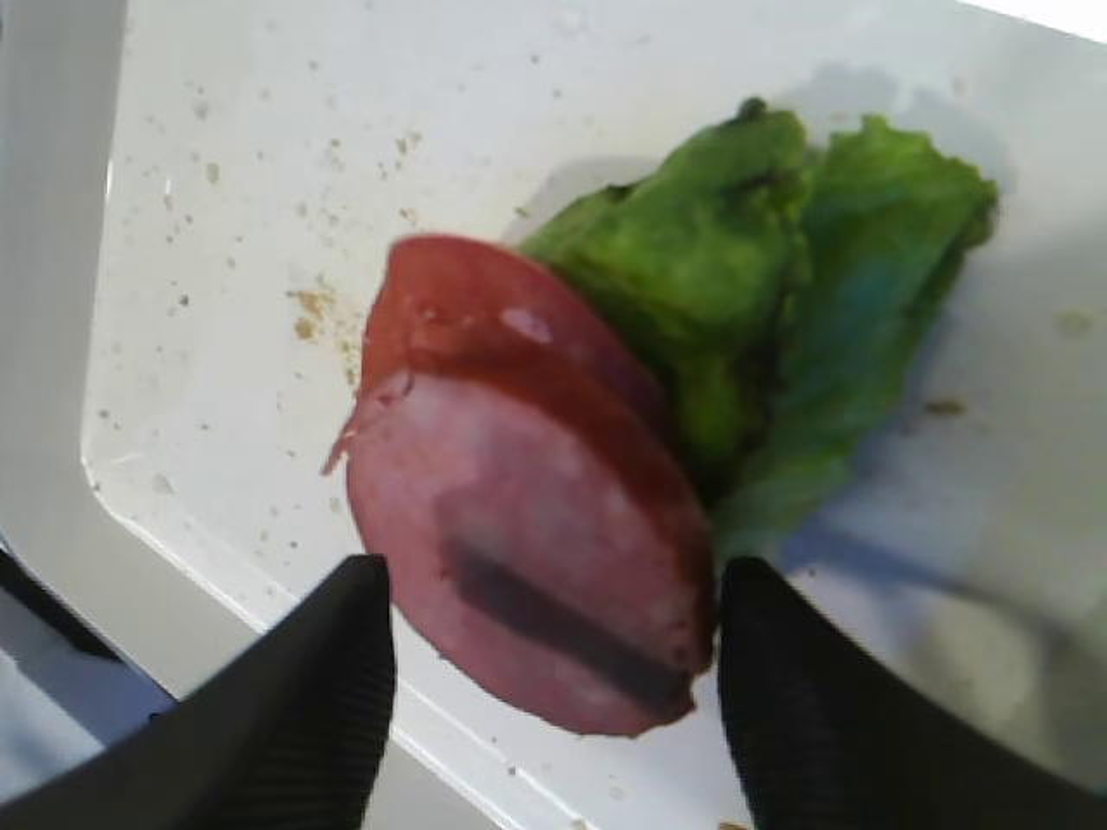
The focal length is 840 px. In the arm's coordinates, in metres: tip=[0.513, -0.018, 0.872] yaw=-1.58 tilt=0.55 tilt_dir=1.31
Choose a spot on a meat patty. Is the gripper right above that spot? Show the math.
Meat patty: pixel (531, 517)
Where the gripper would land: (556, 622)
Error right in the image: about -0.001 m
Error up in the image: about 0.016 m
Image right, in the arm's axes = (cos(yaw), sin(yaw)) = (cos(-1.58), sin(-1.58)) = (-0.009, -1.000)
Image up, in the arm's axes = (-sin(yaw), cos(yaw)) = (1.000, -0.009)
Move = error right * image right + error up * image up = -0.001 * (-0.009, -1.000) + 0.016 * (1.000, -0.009) = (0.016, 0.001) m
New position = tip + move = (0.513, -0.018) + (0.016, 0.001) = (0.529, -0.017) m
Length of the move = sqrt(0.016^2 + 0.001^2) = 0.016 m
Lined up (within 0.02 m)? 0.016 < 0.02, so yes
